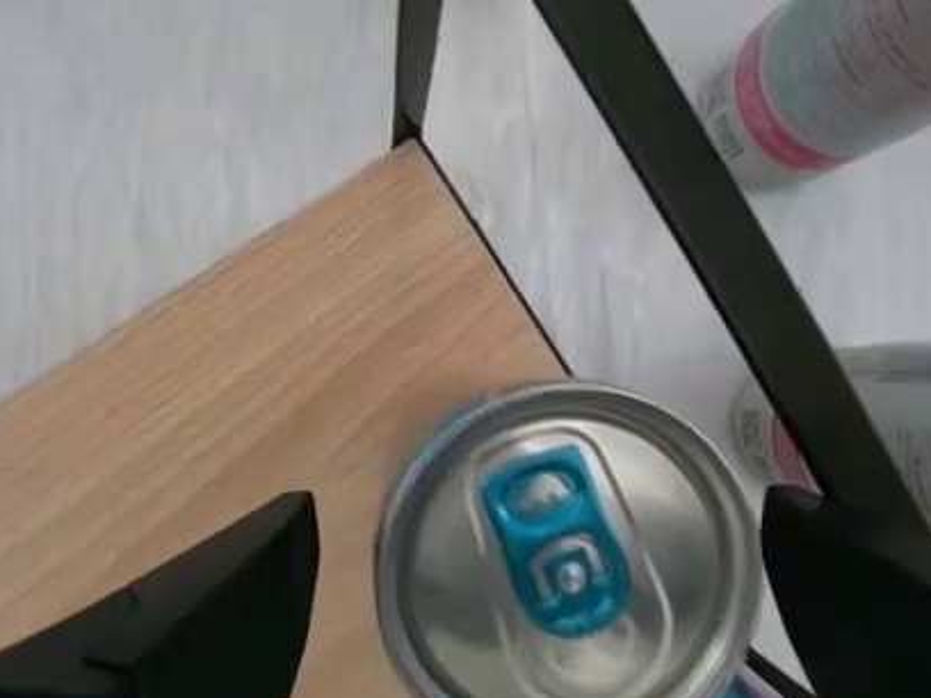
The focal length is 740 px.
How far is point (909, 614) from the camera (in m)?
0.078
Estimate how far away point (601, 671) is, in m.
0.100
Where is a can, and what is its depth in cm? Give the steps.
Location: (569, 555)
Edge pixels: (380, 538), (756, 614)
Apparent size = √((756 − 380)² + (614 − 538)²) = 384 px
True size ≈ 5.2 cm
Distance from the camera = focal length × true size ÷ apparent size = 740 × 5.2 ÷ 384 = 10.0 cm
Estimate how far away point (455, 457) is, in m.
0.101
